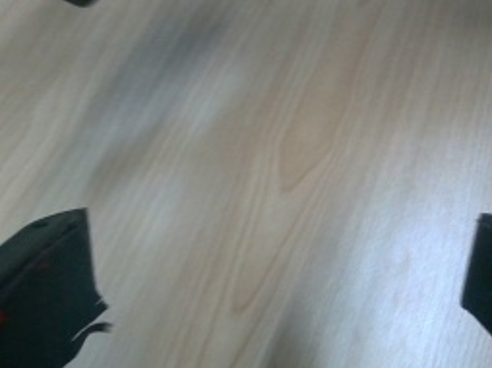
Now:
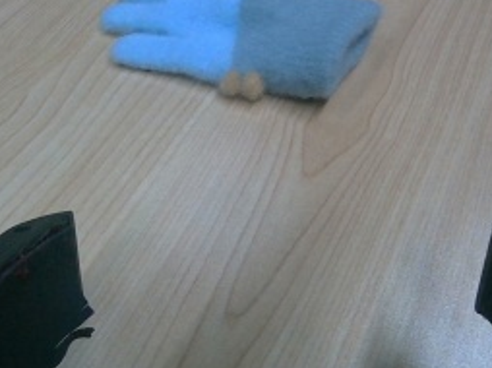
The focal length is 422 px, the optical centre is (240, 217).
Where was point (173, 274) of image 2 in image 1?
[189, 278]
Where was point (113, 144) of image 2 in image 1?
[121, 165]
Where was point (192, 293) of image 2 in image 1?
[206, 293]
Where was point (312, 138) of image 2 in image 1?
[288, 155]
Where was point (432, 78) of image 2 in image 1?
[383, 94]
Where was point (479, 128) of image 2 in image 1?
[417, 142]
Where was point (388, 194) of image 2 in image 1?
[348, 203]
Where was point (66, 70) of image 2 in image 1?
[64, 88]
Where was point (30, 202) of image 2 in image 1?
hidden
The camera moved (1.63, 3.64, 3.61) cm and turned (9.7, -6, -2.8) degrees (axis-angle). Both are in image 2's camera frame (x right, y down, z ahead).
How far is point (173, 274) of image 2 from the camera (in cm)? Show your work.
Same point in image 1: (189, 278)
Lens distortion: small
Without the rotation = (189, 278) rotated by (-9.7, 6, 2.8) degrees = (228, 351)
Parallax in y = 351 - 274 = 77 px
Pixels from centre = 351 - 217 = 134 px
Depth = (focal length × move down - pixels from centre × move ahead) / parallax = (422 × 3.64 - 134 × 3.61) / 77 = (1536.08 - 483.74) / 77 = 1052.34 / 77 = 13.7 cm
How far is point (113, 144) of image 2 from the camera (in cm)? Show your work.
Same point in image 1: (121, 165)
Lens distortion: small
Without the rotation = (121, 165) rotated by (-9.7, 6, 2.8) degrees = (169, 233)
Parallax in y = 233 - 144 = 89 px
Pixels from centre = 233 - 217 = 16 px
Depth = (focal length × move down - pixels from centre × move ahead) / parallax = (422 × 3.64 - 16 × 3.61) / 89 = (1536.08 - 57.76) / 89 = 1478.32 / 89 = 16.6 cm
